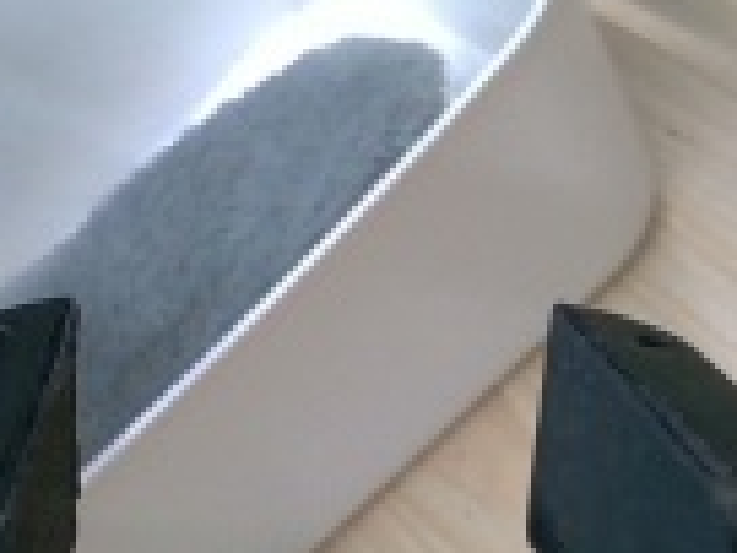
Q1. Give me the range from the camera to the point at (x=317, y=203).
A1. 30.3cm

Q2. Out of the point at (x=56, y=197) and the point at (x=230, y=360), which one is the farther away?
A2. the point at (x=56, y=197)

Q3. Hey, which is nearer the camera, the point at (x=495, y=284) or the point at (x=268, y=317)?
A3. the point at (x=268, y=317)

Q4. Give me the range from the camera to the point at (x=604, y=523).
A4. 9.1cm

